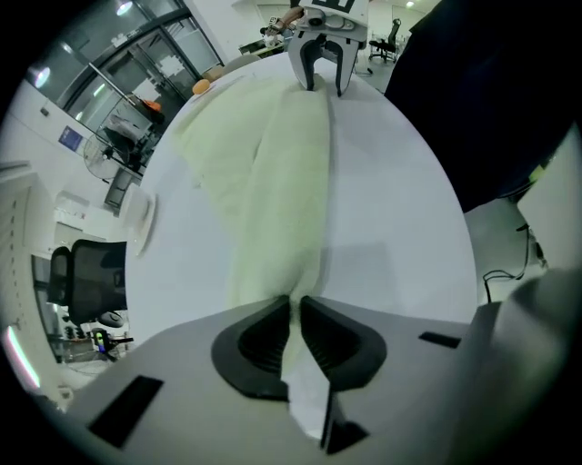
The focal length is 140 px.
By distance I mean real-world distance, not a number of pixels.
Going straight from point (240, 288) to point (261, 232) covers 2.5 inches.
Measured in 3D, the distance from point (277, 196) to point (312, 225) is 1.8 inches.
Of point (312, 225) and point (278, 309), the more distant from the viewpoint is point (312, 225).
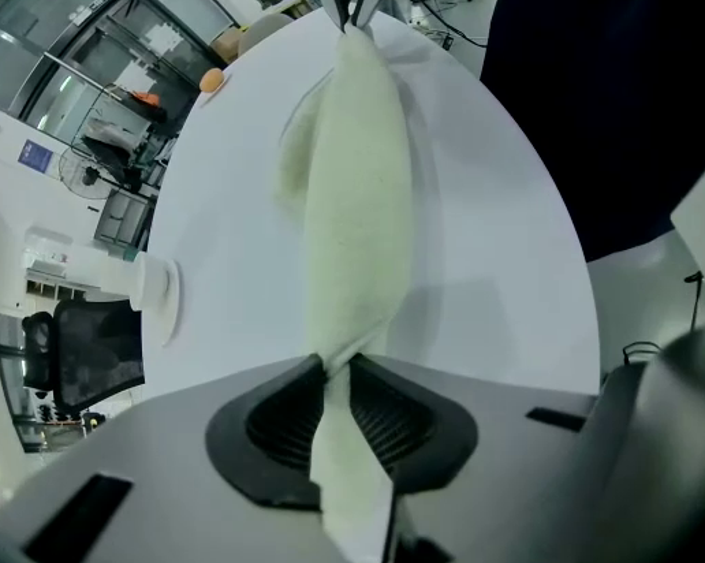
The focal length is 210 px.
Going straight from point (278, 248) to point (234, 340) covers 4.6 inches.
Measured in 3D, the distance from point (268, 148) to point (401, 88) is 7.5 inches.
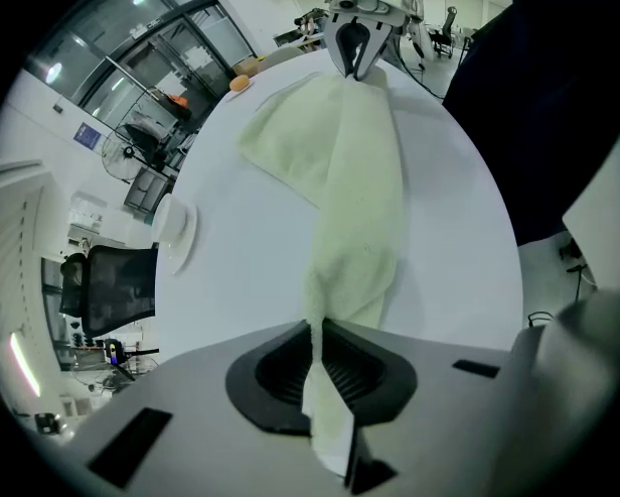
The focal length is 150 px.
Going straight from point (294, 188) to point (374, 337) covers 7.1 inches.
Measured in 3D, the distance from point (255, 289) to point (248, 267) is 1.2 inches.
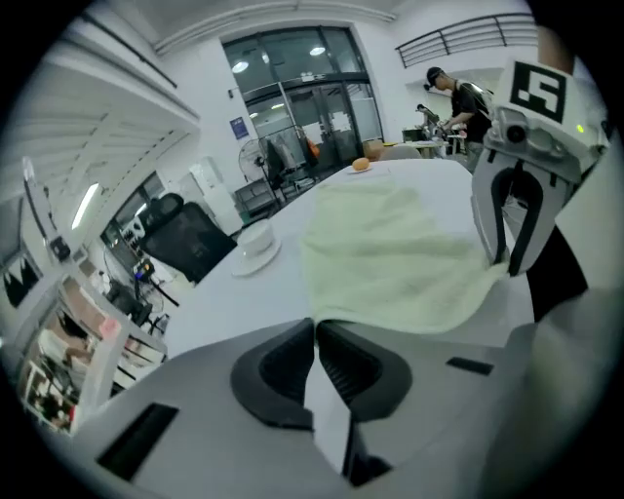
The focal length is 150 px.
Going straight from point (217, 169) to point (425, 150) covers 139.3 inches.
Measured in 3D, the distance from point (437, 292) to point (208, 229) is 47.1 inches.
